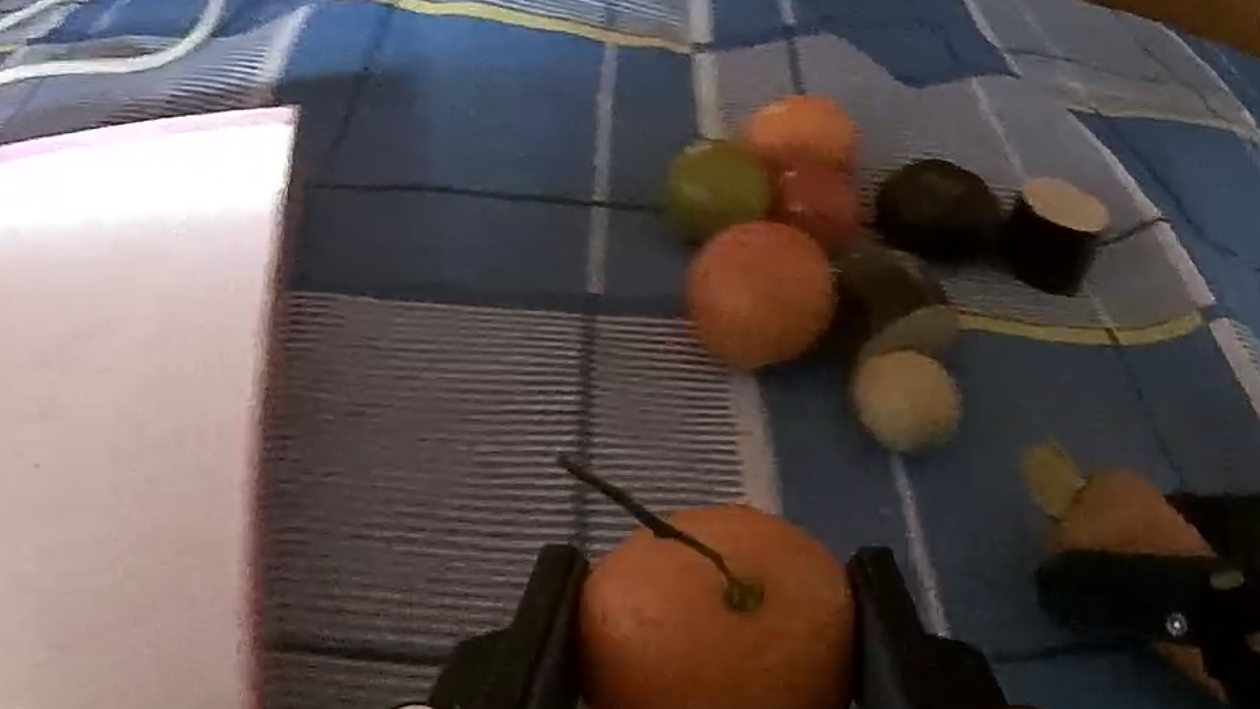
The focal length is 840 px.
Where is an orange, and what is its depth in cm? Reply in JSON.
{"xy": [716, 697], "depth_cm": 9.2}
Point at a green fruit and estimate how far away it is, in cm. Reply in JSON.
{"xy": [716, 182], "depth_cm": 24.3}
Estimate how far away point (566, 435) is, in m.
0.20
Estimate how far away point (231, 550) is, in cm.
15.4
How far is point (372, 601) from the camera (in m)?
0.16
